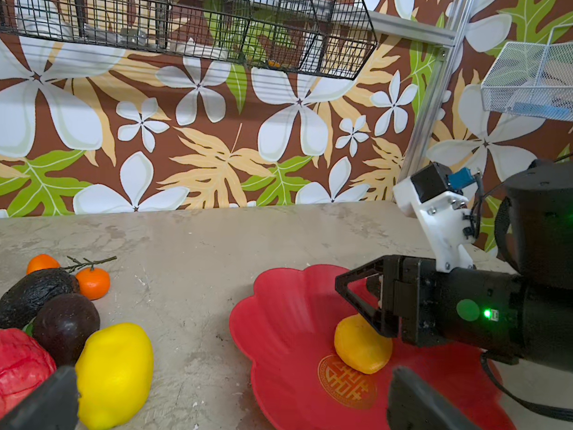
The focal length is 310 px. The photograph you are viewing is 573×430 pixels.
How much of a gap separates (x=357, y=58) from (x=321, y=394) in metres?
0.63

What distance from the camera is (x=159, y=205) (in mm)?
641

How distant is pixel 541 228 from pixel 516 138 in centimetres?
64.4

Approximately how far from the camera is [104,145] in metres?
0.54

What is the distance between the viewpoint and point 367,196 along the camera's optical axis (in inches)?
36.71

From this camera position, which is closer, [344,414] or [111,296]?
[344,414]

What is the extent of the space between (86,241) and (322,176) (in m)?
0.56

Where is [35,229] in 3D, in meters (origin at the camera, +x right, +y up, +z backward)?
(-0.413, -0.023, -0.456)

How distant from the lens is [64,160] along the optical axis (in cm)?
51.6

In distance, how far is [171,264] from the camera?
0.46m

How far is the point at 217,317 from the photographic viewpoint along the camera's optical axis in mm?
381

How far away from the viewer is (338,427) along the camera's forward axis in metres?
0.30

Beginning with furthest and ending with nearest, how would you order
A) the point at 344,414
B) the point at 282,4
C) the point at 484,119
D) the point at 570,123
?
1. the point at 484,119
2. the point at 570,123
3. the point at 282,4
4. the point at 344,414

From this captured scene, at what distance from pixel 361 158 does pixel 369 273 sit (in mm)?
587

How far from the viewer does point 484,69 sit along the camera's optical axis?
2.578ft

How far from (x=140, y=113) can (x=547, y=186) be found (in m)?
0.57

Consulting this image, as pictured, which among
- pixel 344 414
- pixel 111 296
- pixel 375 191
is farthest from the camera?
pixel 375 191

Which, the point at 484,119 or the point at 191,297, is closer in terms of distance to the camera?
the point at 191,297

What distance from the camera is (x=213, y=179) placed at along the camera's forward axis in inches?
26.80

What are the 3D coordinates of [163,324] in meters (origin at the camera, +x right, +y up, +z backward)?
(-0.145, -0.120, -0.350)

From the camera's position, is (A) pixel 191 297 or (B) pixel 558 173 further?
(A) pixel 191 297

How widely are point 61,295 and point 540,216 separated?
1.215 feet

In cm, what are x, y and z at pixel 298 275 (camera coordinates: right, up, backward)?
(1.2, -7.3, -41.6)
